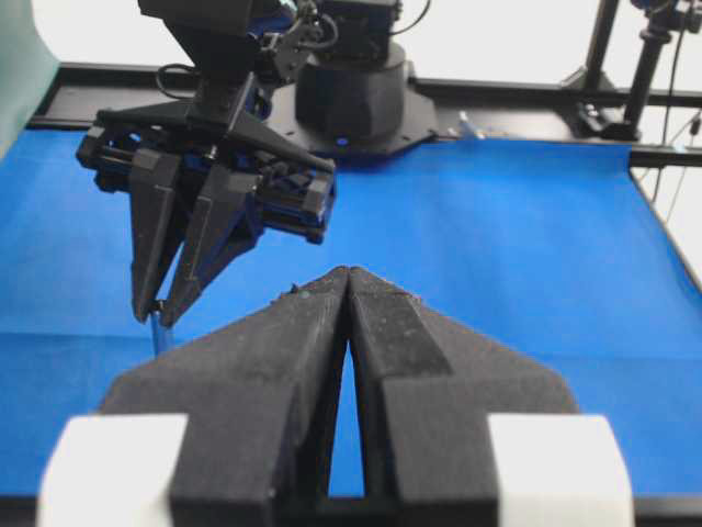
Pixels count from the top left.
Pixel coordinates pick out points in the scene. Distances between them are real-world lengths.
| straight-line distance the point at (x=664, y=456) to the point at (x=653, y=40) | 52.1 centimeters |
| straight-line distance the point at (x=136, y=158) to the point at (x=440, y=174) | 40.7 centimeters |
| straight-line distance the point at (x=248, y=434) to the point at (x=657, y=195) | 77.6 centimeters |
